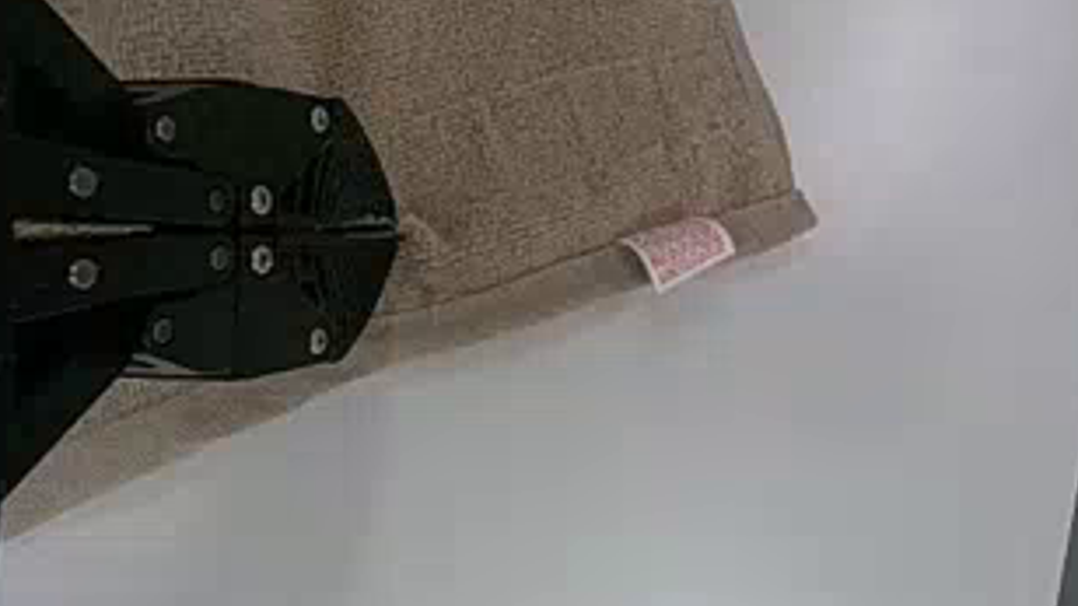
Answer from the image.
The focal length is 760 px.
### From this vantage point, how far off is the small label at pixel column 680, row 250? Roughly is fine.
24 centimetres

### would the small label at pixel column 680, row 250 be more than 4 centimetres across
no

